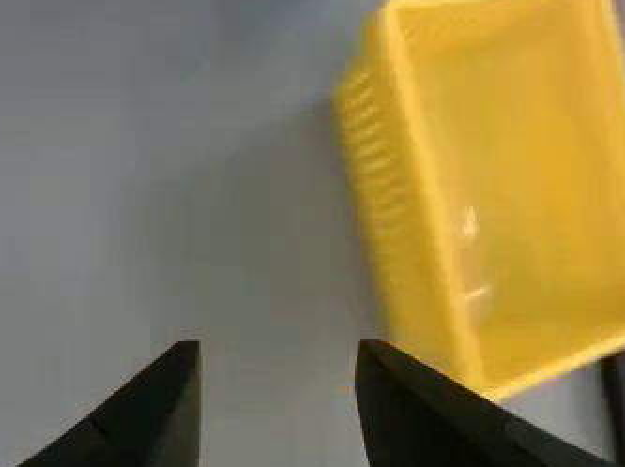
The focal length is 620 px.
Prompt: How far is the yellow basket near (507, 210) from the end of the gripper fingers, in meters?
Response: 0.238

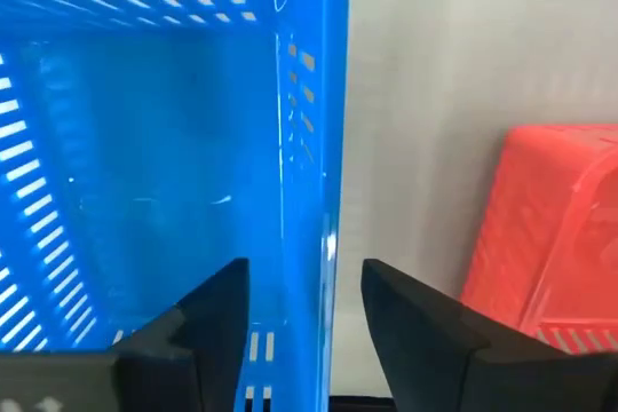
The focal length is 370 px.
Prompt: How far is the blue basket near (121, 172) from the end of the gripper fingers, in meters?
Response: 0.087

